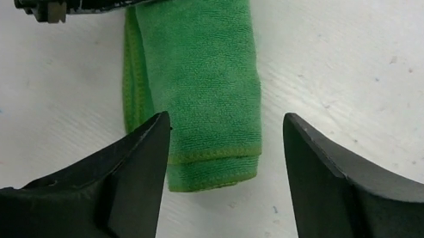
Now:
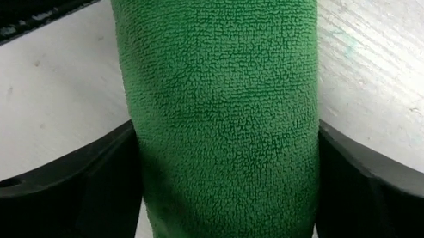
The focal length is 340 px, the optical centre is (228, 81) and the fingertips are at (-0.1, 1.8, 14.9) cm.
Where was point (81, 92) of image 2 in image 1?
[82, 86]
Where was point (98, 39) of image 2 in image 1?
[95, 43]
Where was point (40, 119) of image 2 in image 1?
[50, 108]
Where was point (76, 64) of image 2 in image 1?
[79, 64]
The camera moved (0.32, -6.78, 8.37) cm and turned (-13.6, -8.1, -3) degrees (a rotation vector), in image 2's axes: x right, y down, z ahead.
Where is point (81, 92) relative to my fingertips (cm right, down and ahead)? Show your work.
Same point in image 1: (82, 86)
Lens distortion: small
Without the rotation = (82, 86) rotated by (13.6, 8.1, 3) degrees = (135, -1)
Parallax in y = -1 - 92 = -93 px
Pixels from centre = -1 - 81 = -82 px
Depth = (focal length * move down - pixels from centre * move ahead) / parallax = (340 * (-6.78) - (-82) * 8.37) / (-93) = (-2305.2 - (-686.34)) / (-93) = -1618.86 / (-93) = 17.4 cm
Right of the camera = (x - centre x) * depth / focal length = (81 - 228) * 17.4 / 340 = -7.5 cm
Down from the camera = (y - centre y) * depth / focal length = (92 - 81) * 17.4 / 340 = 0.6 cm
From the fingertips = (right, down, depth) - fingertips = (-7.5, 0.6, 17.4) - (-0.1, 1.8, 14.9) = (-7.4, -1.2, 2.5) cm
Between the fingers? no
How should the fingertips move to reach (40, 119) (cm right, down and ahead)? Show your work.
Same point in image 1: (50, 108)
Lens distortion: small
Without the rotation = (50, 108) rotated by (13.6, 8.1, 3) degrees = (107, 20)
Parallax in y = 20 - 119 = -99 px
Pixels from centre = 20 - 81 = -61 px
Depth = (focal length * move down - pixels from centre * move ahead) / parallax = (340 * (-6.78) - (-61) * 8.37) / (-99) = (-2305.2 - (-510.57)) / (-99) = -1794.63 / (-99) = 18.1 cm
Right of the camera ~ -10.1 cm
Down from the camera ~ 2.1 cm
From the fingertips = (right, down, depth) - fingertips = (-10.1, 2.1, 18.1) - (-0.1, 1.8, 14.9) = (-10.0, 0.3, 3.2) cm
Between the fingers? no
